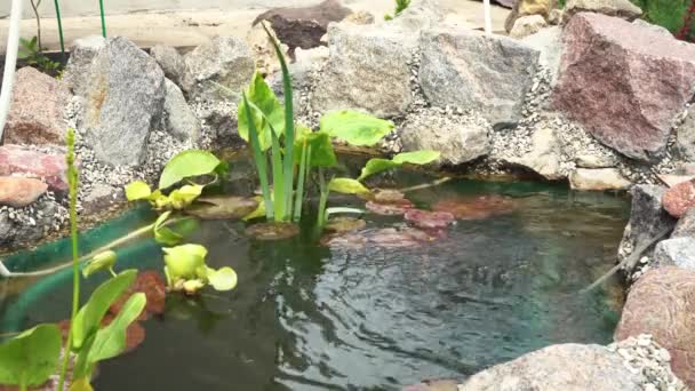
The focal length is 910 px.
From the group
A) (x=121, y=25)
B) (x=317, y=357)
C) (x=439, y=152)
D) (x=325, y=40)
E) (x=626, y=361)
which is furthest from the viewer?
(x=121, y=25)

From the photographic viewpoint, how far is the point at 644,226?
11.6 feet

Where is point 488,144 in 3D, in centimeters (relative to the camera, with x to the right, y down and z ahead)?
(74, -27, 473)

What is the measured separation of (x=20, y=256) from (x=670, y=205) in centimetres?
250

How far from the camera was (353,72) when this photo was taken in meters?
5.08

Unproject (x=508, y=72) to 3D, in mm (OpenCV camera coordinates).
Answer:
(861, -659, 4863)

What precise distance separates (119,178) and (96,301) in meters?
2.08

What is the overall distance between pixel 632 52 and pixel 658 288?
2.27m

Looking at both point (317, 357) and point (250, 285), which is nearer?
point (317, 357)

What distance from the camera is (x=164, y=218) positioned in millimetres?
3750

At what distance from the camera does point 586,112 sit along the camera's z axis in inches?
189

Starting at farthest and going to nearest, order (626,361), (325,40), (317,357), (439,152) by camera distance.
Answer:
(325,40)
(439,152)
(317,357)
(626,361)

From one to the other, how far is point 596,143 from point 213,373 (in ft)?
9.13

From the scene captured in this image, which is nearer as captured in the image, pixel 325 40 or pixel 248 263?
pixel 248 263

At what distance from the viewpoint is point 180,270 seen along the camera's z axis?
3.21 metres

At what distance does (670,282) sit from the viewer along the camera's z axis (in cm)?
265

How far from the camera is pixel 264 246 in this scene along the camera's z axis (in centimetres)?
366

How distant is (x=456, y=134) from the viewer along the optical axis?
183 inches

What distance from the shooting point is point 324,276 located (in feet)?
11.2

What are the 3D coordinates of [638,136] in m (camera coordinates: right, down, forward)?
(1.48, -0.30, 4.62)

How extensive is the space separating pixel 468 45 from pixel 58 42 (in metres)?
3.17

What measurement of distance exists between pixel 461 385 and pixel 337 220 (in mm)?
1437

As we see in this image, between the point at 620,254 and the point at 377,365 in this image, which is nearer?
the point at 377,365
